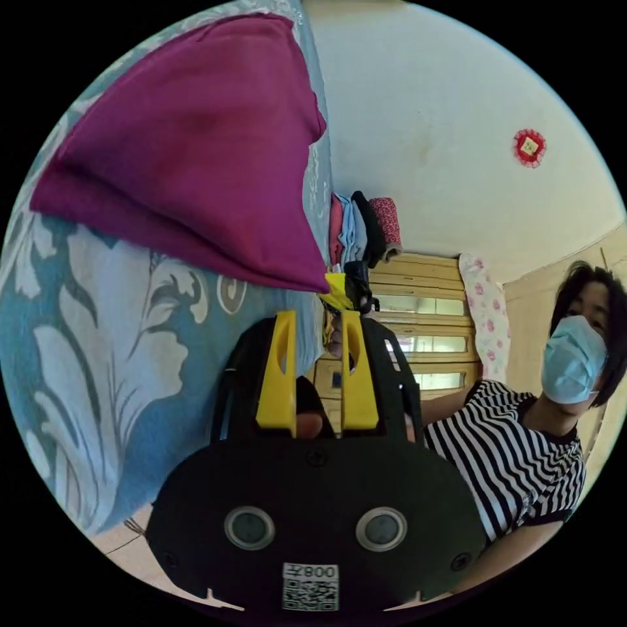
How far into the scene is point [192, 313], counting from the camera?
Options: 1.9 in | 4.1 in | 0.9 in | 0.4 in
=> 4.1 in
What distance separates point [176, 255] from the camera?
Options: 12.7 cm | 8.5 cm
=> 8.5 cm
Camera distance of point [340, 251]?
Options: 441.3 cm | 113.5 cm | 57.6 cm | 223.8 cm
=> 113.5 cm
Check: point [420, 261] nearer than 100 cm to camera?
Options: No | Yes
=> No
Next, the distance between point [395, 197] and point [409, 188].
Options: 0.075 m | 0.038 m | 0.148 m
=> 0.148 m
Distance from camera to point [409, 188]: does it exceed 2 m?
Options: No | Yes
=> No
